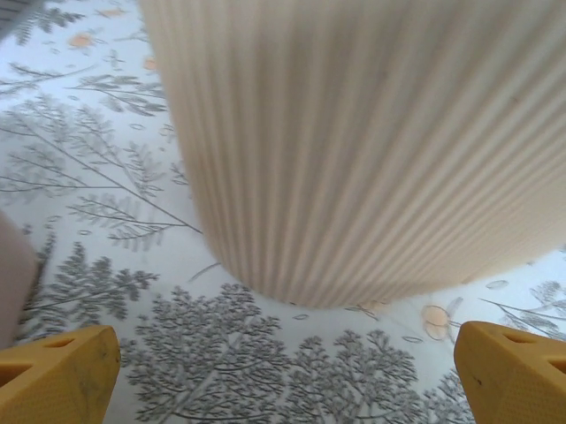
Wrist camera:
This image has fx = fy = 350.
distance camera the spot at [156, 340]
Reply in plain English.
Looks like 13.1 centimeters.

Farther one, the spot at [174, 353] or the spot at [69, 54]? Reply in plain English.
The spot at [69, 54] lies farther out.

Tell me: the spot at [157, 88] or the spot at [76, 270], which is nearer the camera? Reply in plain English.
The spot at [76, 270] is nearer the lens.

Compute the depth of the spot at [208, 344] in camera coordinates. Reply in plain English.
Maybe 13.2 centimeters.

